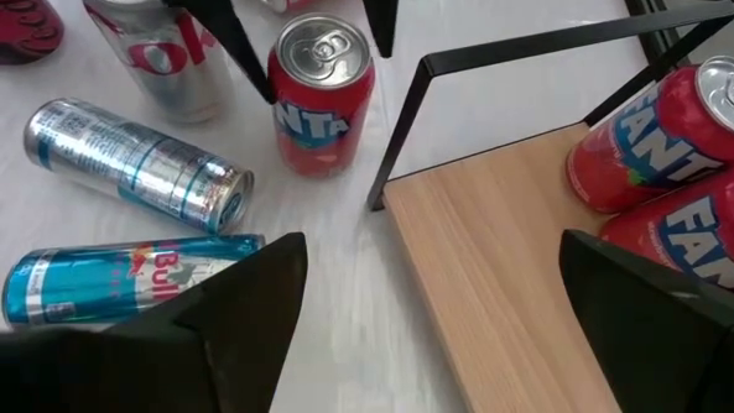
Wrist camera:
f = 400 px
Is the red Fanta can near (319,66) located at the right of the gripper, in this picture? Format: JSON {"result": false}
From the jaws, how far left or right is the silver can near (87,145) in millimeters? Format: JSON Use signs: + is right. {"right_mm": -207}
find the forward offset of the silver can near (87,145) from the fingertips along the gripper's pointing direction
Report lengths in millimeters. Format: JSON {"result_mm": 154}
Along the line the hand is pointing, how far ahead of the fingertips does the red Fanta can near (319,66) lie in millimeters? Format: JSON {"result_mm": 141}
